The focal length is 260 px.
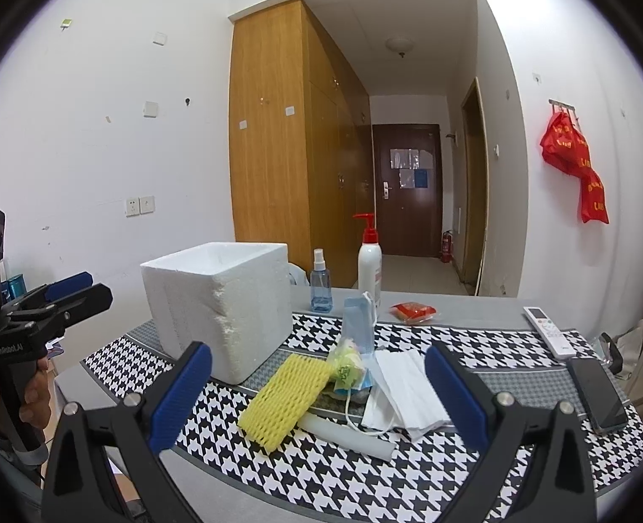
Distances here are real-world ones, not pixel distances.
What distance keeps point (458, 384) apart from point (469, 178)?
9.431 feet

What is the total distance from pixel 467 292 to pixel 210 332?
266.4 cm

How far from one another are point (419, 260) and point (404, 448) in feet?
11.903

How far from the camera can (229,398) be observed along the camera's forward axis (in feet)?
0.926

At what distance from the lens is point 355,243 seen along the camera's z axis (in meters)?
2.745

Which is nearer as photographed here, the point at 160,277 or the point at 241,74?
the point at 160,277

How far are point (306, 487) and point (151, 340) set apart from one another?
407mm

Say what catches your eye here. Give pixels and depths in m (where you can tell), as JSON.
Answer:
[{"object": "white remote control", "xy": [549, 331]}, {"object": "small green-and-yellow crumpled bag", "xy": [347, 362], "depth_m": 0.262}, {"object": "black-and-white houndstooth desk mat", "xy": [360, 480], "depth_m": 0.170}, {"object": "light blue face mask", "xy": [360, 324], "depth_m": 0.336}, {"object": "dark phone", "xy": [597, 394]}, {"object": "white foam tube", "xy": [347, 436], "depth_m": 0.217}]

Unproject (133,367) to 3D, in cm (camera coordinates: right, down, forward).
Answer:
(-31.5, 17.5, 31.9)

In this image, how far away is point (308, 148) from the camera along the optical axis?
147.4cm

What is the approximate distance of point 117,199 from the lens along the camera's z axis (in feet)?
2.948

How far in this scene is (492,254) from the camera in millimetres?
1624

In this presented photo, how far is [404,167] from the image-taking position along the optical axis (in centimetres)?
355.0

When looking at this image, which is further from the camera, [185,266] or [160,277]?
[185,266]

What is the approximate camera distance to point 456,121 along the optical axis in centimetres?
259.3

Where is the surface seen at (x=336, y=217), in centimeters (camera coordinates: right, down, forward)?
(11.7, -35.0, 205.7)

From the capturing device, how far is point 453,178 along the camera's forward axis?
3.254 m

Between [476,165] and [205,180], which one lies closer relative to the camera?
[205,180]
